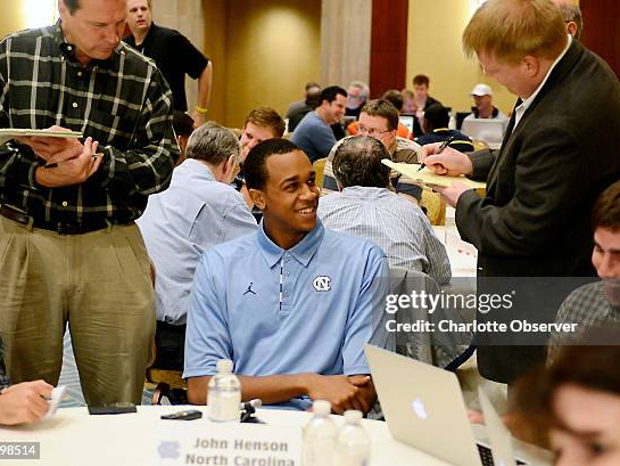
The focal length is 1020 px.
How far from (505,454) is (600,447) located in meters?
0.70

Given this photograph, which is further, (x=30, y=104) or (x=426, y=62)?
(x=426, y=62)

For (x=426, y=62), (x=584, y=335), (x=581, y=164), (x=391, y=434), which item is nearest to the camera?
(x=584, y=335)

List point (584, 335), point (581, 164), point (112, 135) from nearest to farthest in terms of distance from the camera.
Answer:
point (584, 335) < point (581, 164) < point (112, 135)

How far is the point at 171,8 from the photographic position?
1608 cm

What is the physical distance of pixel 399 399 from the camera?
206 centimetres

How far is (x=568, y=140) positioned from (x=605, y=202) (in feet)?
1.38

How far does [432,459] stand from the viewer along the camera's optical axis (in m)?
2.05

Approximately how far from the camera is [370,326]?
296cm

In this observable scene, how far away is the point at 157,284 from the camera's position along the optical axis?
165 inches

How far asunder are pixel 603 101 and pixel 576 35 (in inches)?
41.7

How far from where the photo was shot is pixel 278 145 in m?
3.32

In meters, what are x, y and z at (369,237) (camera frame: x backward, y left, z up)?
(-4.04, -0.23, -0.02)

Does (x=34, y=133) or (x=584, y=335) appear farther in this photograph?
(x=34, y=133)

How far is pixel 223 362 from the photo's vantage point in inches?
87.5

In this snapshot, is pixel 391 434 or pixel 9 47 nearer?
pixel 391 434

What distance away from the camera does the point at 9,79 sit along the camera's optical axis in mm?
3076

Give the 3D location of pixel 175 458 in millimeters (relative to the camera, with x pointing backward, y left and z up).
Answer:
(-2045, 269, -451)

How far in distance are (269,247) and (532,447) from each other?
1.92 meters

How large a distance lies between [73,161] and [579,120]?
4.63 feet

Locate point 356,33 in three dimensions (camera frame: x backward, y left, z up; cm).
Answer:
(-1619, -74, 315)

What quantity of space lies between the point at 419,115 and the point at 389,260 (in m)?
9.83

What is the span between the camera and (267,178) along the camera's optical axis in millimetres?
3254
